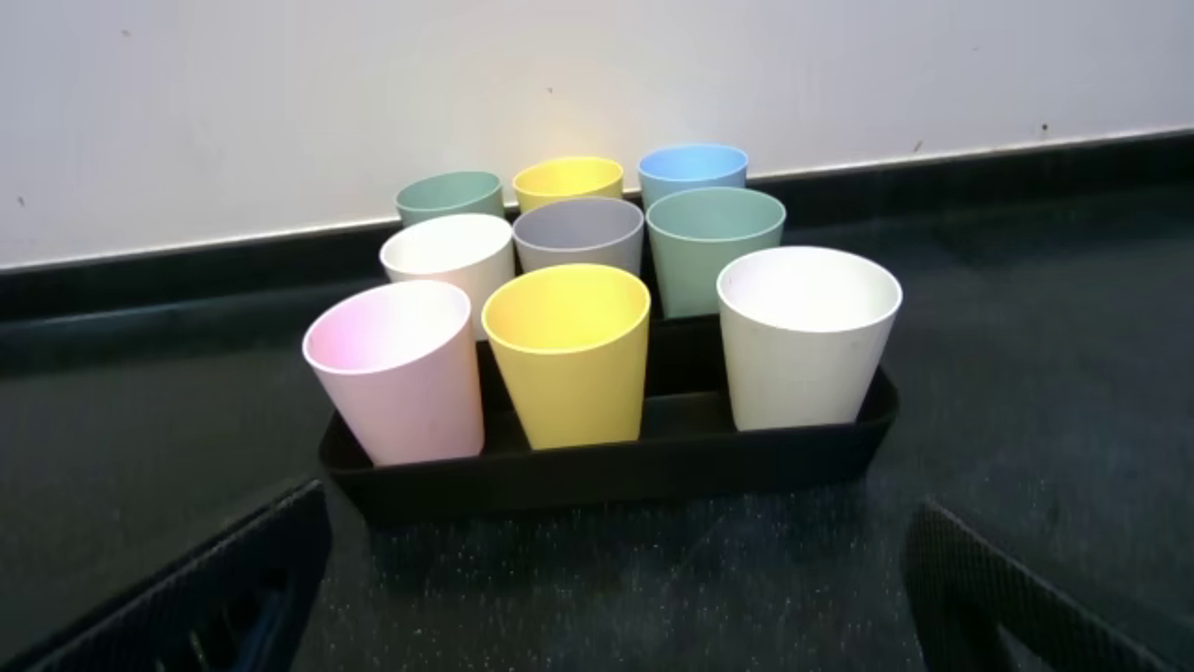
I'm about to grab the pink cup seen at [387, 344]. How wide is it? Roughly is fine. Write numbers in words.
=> Seven centimetres
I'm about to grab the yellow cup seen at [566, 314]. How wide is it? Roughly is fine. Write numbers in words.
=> Six centimetres
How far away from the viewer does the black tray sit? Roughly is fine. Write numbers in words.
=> Twenty-seven centimetres
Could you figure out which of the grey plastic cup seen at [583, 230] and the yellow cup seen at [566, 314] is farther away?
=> The grey plastic cup
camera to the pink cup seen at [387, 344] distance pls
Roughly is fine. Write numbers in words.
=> Thirty centimetres
